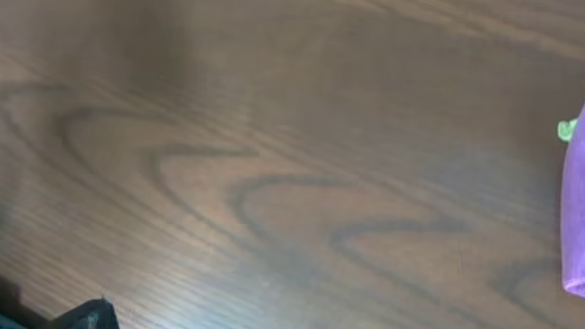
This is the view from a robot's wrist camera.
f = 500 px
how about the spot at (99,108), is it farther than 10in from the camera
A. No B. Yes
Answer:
B. Yes
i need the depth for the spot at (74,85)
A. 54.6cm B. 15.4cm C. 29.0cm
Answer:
A. 54.6cm
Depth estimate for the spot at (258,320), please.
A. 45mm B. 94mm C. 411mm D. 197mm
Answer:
C. 411mm
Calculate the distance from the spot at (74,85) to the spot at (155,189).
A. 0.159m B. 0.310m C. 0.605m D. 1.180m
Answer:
A. 0.159m
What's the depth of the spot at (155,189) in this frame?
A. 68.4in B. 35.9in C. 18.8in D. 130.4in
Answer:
C. 18.8in
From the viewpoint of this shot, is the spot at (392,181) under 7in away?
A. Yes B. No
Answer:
B. No
